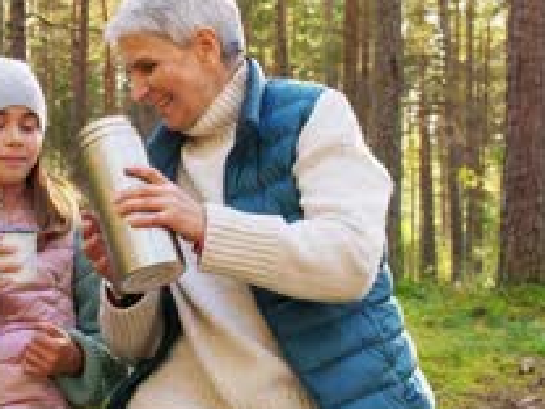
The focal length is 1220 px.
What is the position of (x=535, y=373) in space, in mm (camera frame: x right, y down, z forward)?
(1811, 1174, 8729)

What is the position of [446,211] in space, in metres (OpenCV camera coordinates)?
(6.69, 0.25, 48.39)

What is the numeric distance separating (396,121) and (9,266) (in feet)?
36.3

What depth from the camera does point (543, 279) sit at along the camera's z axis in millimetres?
12146

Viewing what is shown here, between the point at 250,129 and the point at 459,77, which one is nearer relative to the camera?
the point at 250,129

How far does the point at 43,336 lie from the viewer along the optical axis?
11.0 ft

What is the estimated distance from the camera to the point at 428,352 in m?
9.14

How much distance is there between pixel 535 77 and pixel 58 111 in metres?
20.1

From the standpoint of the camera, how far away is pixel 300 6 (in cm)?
3133

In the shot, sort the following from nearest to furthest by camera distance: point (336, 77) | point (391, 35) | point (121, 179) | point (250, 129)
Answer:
point (121, 179) < point (250, 129) < point (391, 35) < point (336, 77)

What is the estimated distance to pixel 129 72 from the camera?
3.17 meters

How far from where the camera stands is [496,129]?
38099mm

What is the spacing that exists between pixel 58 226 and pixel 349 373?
1.10 m

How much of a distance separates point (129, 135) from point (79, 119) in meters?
20.5

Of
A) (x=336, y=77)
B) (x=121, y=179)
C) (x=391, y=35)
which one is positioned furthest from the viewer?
(x=336, y=77)

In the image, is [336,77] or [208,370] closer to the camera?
[208,370]

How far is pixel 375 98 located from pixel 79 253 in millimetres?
10654

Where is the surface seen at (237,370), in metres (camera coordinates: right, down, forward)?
(-0.09, 0.42, 3.05)

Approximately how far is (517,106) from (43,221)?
29.9ft

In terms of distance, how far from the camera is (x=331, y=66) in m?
30.0

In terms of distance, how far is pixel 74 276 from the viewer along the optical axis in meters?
3.63

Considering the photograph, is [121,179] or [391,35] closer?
[121,179]

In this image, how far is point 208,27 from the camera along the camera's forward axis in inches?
122
